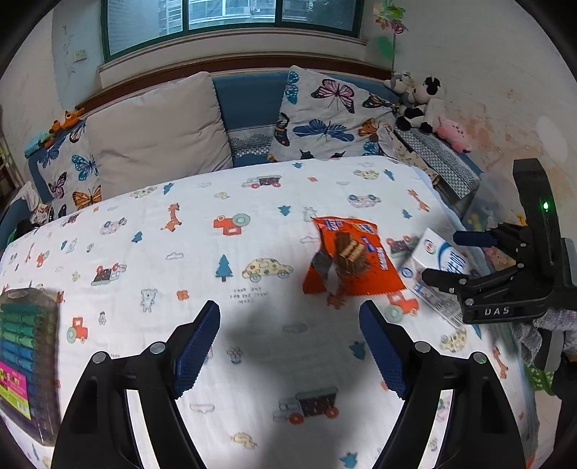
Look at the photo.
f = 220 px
**Depth to pixel column 148, row 157, please. I need it in cm.**
68.5

**Camera distance of pixel column 133, row 123 in cm?**
61.3

**Depth check: which is nearer the camera, pixel column 221, row 293 or pixel column 384, row 92?**
pixel column 221, row 293

**Is pixel column 323, row 62 located more distant from the camera compared to pixel column 280, row 279? Return a boolean.**
True

**Measure the straight-line distance from pixel column 221, row 293 to pixel column 384, row 92. I need it in cm.**
126.6

